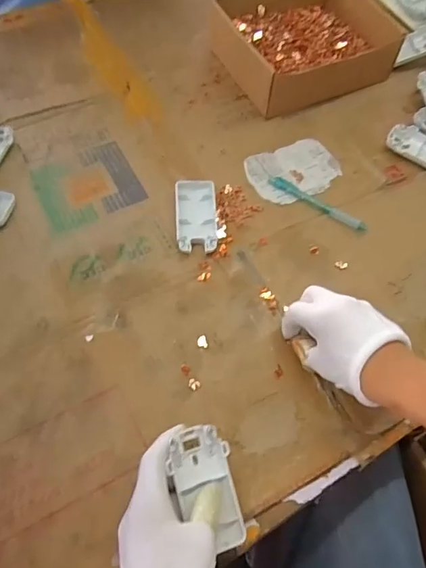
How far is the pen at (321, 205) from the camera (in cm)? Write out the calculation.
Opposite edges: (270, 178), (365, 229)
True size across the view ≈ 13.0 cm
Size in the image = √((365 - 270)² + (229 - 178)²) = 108 px
Focal length ≈ 450 px
Distance = focal length × true size / size in the image = 450 × 13.0 / 108 = 54.2 cm
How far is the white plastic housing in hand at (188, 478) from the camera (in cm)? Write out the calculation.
Opposite edges: (192, 426), (217, 555)
True size across the view ≈ 10.6 cm
Size in the image = √((217 - 192)² + (555 - 426)²) = 131 px
Distance = focal length × true size / size in the image = 450 × 10.6 / 131 = 36.4 cm
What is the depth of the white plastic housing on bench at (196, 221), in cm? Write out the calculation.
Opposite edges: (186, 180), (189, 253)
True size across the view ≈ 8.4 cm
Size in the image = √((189 - 186)² + (253 - 180)²) = 73 px
Distance = focal length × true size / size in the image = 450 × 8.4 / 73 = 51.8 cm
